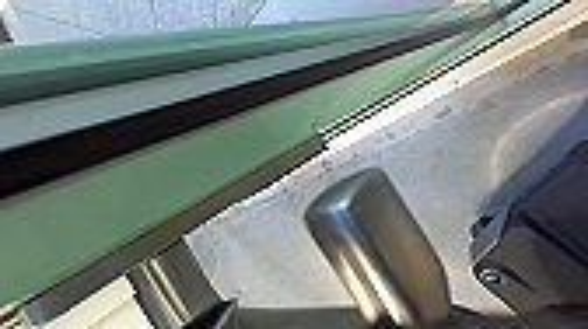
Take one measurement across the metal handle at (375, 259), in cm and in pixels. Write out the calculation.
Physical size: about 4.6 cm
Opposite edges: (341, 282), (421, 231)
Apparent size = sqrt((421 - 341)^2 + (282 - 231)^2) = 95 px
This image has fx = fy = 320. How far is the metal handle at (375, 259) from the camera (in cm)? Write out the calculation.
Depth = focal length * physical size / apparent size = 320 * 4.6 / 95 = 15.5 cm
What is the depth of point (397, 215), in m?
0.149
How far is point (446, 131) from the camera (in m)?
1.047
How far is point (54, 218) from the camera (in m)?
0.154
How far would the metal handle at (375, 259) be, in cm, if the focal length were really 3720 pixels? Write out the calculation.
Depth = focal length * physical size / apparent size = 3720 * 4.6 / 95 = 180.1 cm
